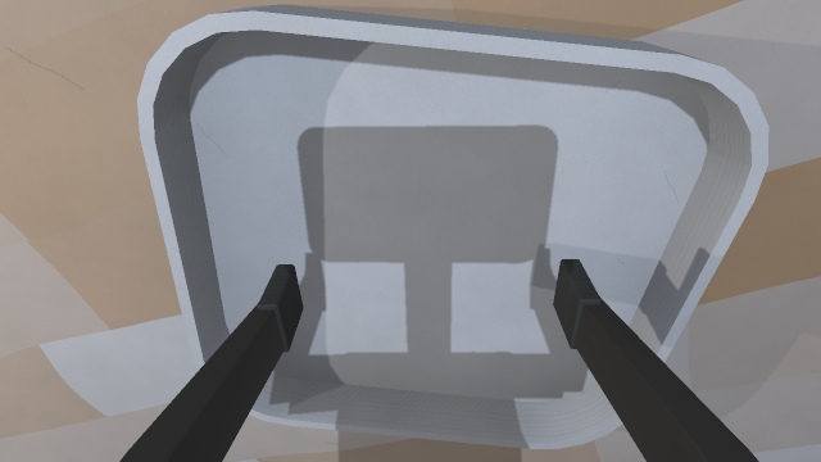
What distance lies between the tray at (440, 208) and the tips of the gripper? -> About 1.5 in.
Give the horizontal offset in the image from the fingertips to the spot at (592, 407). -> 3.1 in right.
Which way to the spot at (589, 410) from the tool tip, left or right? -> Right.
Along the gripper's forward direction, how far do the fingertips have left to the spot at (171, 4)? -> About 1.7 in.
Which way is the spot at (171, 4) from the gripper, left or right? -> Left.
